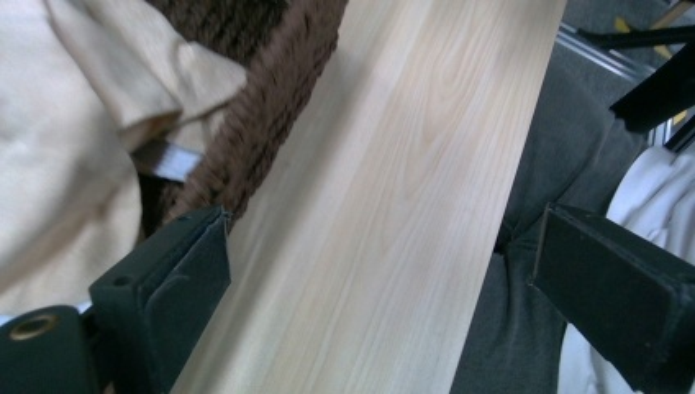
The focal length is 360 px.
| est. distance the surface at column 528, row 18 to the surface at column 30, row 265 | 366 mm |
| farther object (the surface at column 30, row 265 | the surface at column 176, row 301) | the surface at column 30, row 265 |
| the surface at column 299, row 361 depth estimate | 201 mm |
